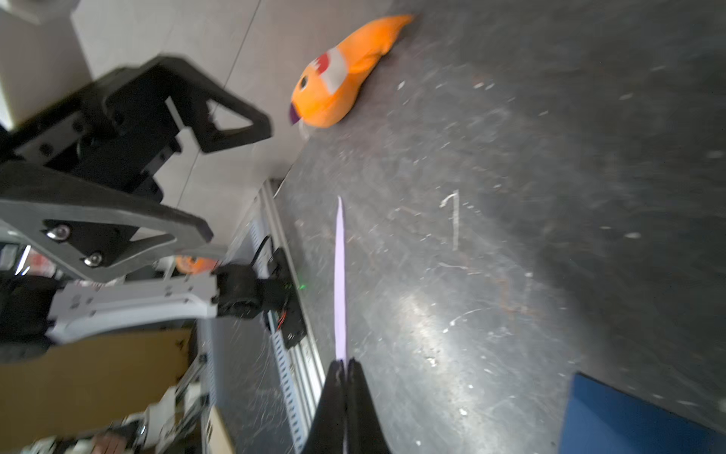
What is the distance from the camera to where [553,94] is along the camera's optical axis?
0.260 m

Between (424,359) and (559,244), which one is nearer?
(559,244)

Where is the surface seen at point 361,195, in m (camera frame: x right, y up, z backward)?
(0.020, 0.050, -0.430)

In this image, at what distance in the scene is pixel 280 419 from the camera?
48.4cm

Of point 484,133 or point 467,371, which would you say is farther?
point 484,133

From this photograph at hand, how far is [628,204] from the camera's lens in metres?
0.211

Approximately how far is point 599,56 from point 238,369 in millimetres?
803

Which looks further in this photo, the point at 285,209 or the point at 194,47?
the point at 285,209

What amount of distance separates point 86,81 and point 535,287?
38.0 centimetres

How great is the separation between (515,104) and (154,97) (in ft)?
1.118

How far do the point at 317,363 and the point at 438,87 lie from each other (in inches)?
17.70

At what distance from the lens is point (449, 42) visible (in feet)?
1.166

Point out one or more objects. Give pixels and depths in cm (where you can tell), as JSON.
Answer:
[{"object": "envelope", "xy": [339, 275]}, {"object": "orange plush toy", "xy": [341, 78], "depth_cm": 42.1}]

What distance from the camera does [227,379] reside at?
66.6 cm

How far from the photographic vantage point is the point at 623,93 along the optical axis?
0.223m

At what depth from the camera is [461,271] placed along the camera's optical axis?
11.65 inches

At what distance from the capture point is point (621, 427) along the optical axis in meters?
0.194

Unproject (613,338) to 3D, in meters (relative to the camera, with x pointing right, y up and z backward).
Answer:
(0.213, -0.083, -0.205)
